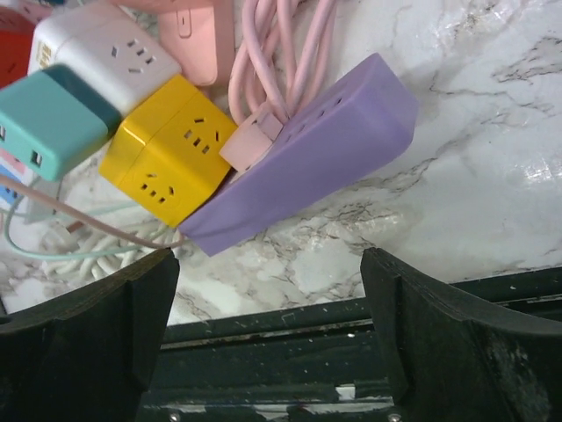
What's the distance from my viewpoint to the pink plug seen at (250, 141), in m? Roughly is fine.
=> Looks like 0.19 m.
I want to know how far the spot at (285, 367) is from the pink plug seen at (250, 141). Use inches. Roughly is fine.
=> Close to 8 in.
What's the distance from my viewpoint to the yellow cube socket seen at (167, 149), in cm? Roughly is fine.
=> Roughly 18 cm from the viewpoint.
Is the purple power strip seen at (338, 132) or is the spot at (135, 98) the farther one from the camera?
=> The spot at (135, 98) is the more distant one.
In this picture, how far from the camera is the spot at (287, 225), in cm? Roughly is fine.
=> Approximately 26 cm.
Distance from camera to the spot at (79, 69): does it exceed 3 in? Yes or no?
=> Yes
